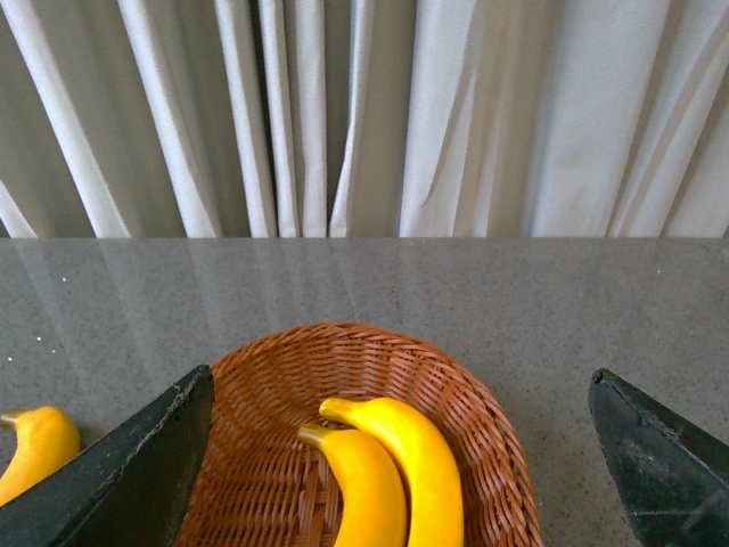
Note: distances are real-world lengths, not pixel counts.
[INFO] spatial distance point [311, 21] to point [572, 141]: 0.342 m
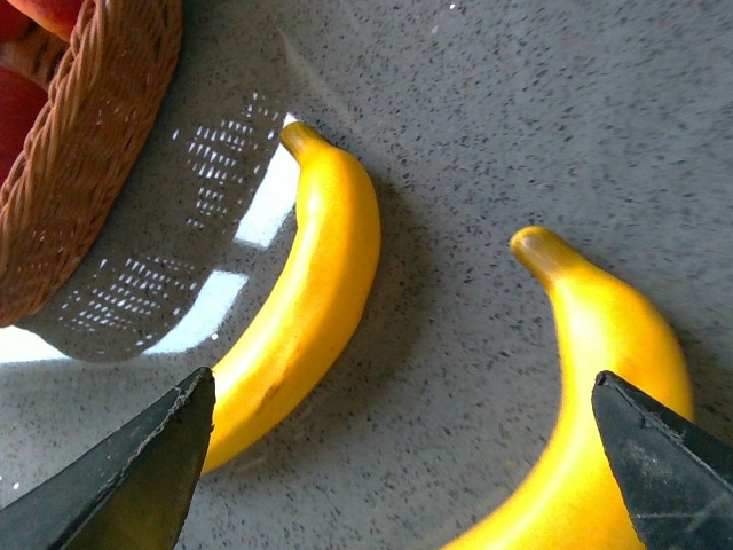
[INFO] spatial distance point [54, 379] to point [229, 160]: 0.178 m
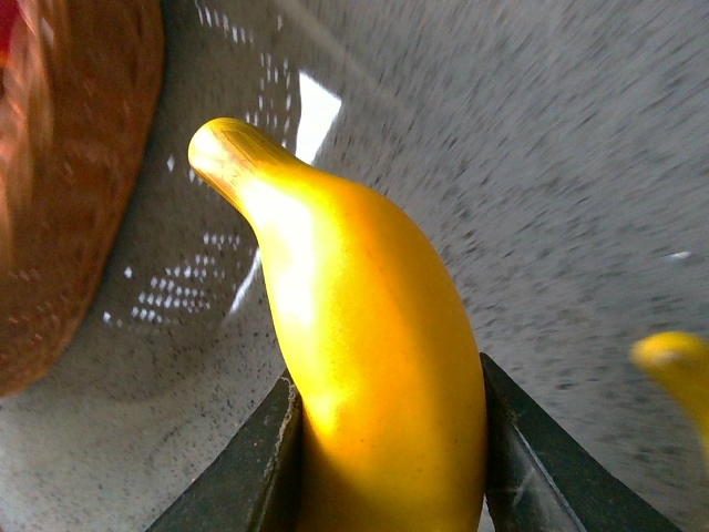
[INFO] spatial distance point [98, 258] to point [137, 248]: 0.020 m
